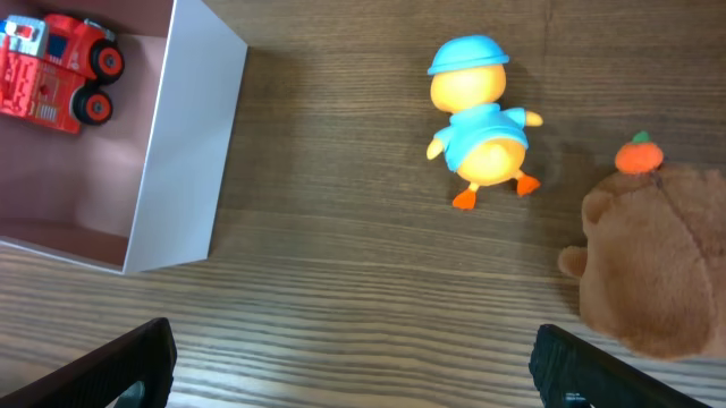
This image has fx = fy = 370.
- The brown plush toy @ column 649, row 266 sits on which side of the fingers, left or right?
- right
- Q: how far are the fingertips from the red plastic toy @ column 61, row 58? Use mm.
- 343 millimeters
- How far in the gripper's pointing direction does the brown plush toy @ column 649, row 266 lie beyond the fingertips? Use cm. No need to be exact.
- 9 centimeters
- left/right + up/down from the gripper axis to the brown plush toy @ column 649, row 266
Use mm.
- right: 155 millimeters / down: 42 millimeters
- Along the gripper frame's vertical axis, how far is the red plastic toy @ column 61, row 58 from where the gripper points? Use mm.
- up: 55 millimeters
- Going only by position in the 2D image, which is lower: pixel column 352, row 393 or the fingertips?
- pixel column 352, row 393
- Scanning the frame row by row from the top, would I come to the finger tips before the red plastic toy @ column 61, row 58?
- no
